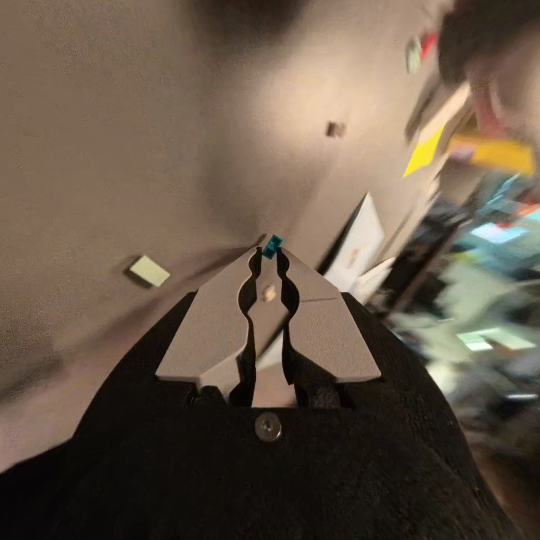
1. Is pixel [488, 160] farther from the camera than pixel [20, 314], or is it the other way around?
Pixel [488, 160]
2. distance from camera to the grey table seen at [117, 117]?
Roughly 0.070m
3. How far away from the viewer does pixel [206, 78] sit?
Roughly 0.082m
